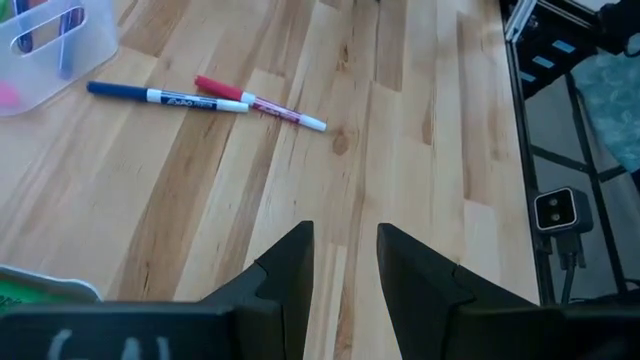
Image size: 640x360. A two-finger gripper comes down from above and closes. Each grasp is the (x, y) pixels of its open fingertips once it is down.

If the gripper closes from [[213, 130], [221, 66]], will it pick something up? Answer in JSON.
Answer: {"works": true}

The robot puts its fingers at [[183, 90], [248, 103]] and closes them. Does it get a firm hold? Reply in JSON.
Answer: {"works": false, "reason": "finger_hits_object"}

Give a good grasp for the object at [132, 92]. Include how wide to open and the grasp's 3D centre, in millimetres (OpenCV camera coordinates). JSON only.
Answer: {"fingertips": [[212, 123], [220, 72]], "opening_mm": 61, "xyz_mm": [-103, -84, 316]}

